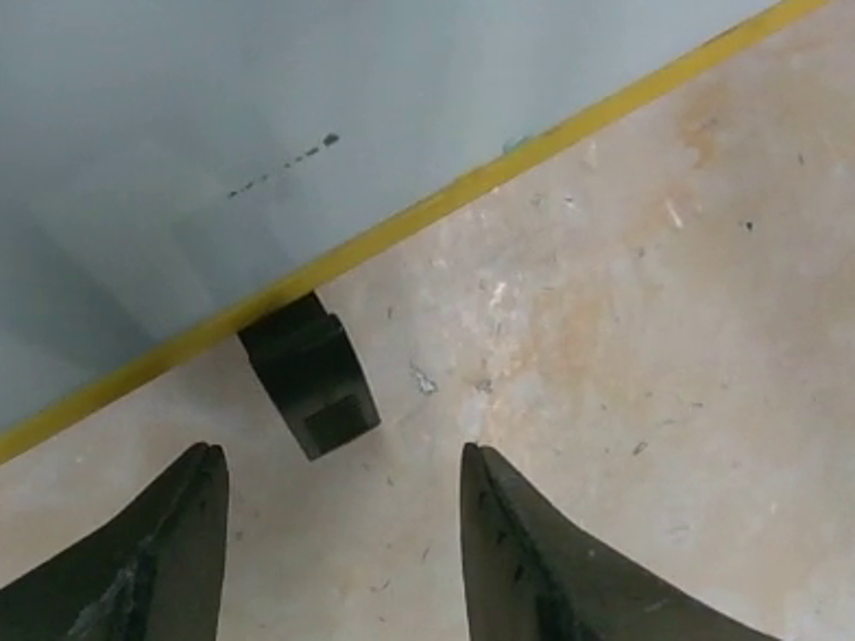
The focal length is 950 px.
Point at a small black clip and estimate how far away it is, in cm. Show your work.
Location: (312, 376)
Opposite edges: (271, 398), (355, 353)
Apparent size = √((355 - 271)² + (398 - 353)²) = 95 px
Actual size ≈ 1.4 cm
Depth = focal length × actual size / apparent size = 950 × 1.4 / 95 = 14.0 cm
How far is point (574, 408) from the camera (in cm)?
17.9
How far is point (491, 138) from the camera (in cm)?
12.9
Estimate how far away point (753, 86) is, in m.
0.179
